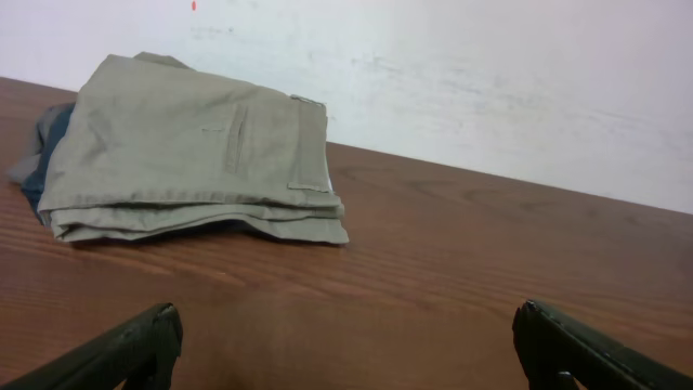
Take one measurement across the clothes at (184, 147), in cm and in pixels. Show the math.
Actual size ≈ 33.7 cm
Edges: (32, 146), (325, 149)
Apparent size = sqrt((325 - 32)^2 + (149 - 146)^2) = 293 px
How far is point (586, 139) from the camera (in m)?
0.620
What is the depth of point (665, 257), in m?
0.538
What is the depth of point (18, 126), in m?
0.434
